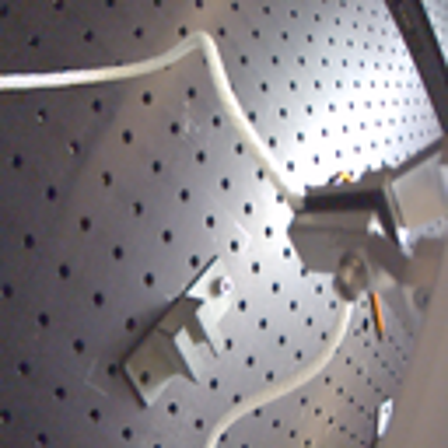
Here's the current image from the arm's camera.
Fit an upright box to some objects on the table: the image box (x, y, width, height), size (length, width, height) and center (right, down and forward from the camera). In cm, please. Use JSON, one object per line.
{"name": "gray metal bracket", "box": [122, 259, 112, 147], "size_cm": [8.8, 3.2, 2.9], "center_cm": [-2.1, 5.4, 23.3]}

